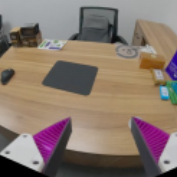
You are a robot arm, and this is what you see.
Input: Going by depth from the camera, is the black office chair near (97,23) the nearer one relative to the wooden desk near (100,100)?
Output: No.
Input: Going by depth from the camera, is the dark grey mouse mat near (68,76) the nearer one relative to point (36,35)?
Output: Yes.
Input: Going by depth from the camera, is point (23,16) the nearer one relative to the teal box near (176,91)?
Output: No.
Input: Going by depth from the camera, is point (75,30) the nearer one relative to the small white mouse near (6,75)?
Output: No.
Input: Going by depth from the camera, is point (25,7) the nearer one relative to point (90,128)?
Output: No.
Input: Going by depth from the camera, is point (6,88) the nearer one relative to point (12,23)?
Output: Yes.
